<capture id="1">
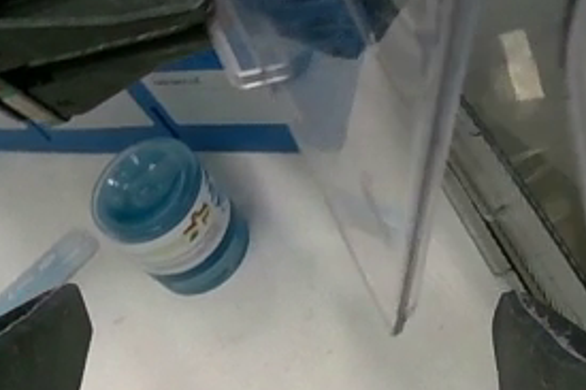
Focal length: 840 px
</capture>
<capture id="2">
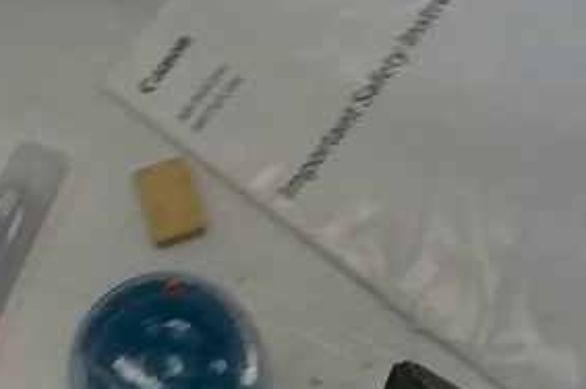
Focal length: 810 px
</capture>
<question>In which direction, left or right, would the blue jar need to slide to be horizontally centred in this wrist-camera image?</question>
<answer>right</answer>
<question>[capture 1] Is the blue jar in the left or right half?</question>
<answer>left</answer>
